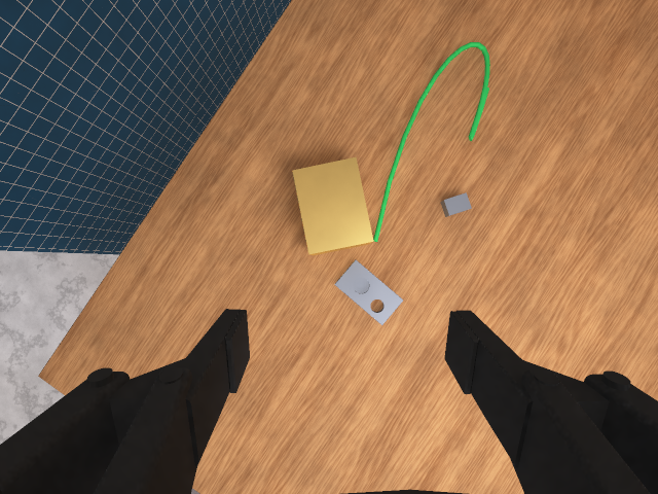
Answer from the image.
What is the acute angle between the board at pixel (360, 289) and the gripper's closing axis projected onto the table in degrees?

40

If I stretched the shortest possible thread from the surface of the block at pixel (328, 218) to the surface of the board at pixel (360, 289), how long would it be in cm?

1.5

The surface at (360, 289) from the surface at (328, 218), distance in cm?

10.1

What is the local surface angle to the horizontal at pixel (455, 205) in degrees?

0

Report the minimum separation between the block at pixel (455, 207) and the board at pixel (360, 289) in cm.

11.0

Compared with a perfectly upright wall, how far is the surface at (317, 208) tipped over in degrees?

90

